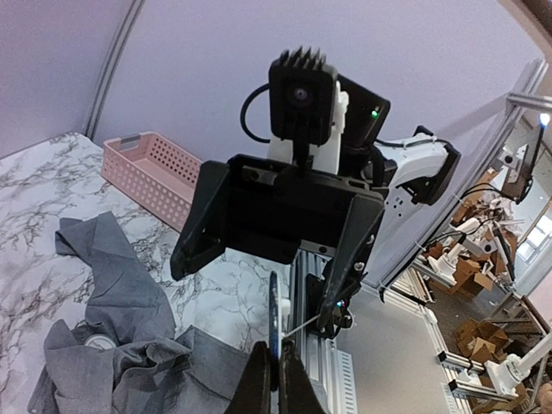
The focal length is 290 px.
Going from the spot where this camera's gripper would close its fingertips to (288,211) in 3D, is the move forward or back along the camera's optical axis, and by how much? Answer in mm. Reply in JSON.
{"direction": "forward", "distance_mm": 112}

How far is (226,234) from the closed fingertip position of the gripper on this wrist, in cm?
12.4

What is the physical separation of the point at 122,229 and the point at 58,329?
0.236m

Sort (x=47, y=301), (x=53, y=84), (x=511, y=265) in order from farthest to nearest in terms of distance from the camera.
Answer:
(x=511, y=265), (x=53, y=84), (x=47, y=301)

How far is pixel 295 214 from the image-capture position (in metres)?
0.204

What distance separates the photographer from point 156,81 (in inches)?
27.52

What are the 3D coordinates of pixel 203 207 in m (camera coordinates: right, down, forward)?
(-0.039, 0.003, 0.162)

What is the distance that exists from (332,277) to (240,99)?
64.9cm

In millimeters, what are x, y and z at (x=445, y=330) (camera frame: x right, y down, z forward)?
(1754, 1313, 2462)

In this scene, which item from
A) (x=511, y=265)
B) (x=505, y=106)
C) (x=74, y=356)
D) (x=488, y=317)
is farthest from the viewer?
(x=488, y=317)

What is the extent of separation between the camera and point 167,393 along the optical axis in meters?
0.291

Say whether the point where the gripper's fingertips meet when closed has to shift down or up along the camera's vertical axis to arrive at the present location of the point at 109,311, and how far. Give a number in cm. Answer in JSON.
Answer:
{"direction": "down", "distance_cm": 10.3}

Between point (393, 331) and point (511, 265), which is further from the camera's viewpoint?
point (393, 331)

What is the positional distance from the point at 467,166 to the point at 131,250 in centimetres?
83.9

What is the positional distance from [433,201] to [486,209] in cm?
389.8

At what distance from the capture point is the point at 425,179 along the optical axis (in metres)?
0.476

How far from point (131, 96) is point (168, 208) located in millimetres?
382

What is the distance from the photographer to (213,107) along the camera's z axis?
28.17 inches

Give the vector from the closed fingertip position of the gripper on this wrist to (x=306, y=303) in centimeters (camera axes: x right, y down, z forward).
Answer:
(7.3, 17.3, 53.7)

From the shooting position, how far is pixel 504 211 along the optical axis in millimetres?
3335

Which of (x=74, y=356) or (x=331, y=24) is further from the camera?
(x=331, y=24)

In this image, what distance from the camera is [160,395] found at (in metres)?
0.291

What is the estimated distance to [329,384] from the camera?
47.1cm

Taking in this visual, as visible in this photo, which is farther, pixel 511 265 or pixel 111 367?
pixel 511 265

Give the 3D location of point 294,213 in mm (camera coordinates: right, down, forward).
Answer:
(14, 8, 204)

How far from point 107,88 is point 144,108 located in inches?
5.44

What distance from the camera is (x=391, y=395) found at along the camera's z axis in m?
0.505
